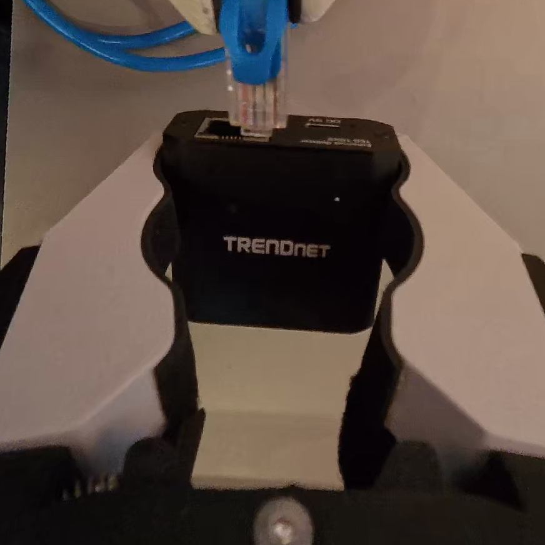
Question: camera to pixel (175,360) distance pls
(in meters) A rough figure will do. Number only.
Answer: 0.08

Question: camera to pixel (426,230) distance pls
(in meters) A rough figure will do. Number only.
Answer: 0.10

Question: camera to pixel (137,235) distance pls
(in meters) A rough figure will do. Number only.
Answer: 0.09

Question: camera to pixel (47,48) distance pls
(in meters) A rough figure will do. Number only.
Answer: 0.22

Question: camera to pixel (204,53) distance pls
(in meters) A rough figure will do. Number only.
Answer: 0.22

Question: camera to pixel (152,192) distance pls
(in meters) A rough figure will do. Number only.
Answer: 0.10

